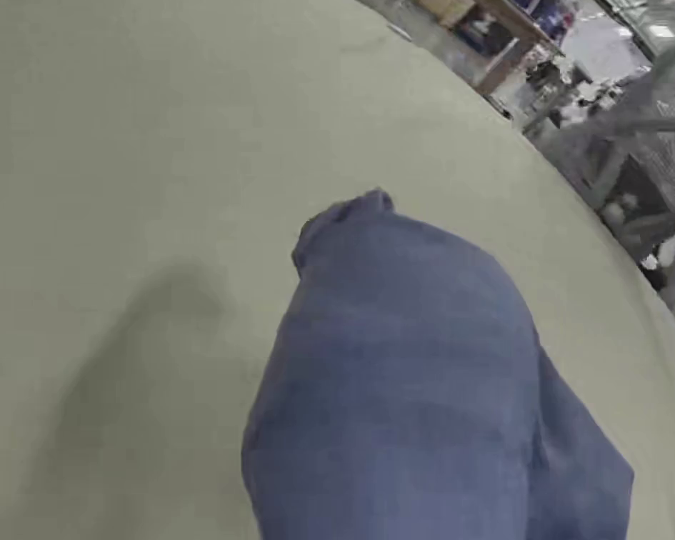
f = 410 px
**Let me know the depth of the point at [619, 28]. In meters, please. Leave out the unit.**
4.975

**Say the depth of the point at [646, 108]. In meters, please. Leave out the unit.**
0.737

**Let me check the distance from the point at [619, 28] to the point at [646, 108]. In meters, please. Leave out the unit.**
6.775

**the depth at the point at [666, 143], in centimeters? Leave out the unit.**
72.5

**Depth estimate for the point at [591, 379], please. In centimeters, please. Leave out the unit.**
31.7

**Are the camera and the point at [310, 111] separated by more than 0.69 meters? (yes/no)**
No.

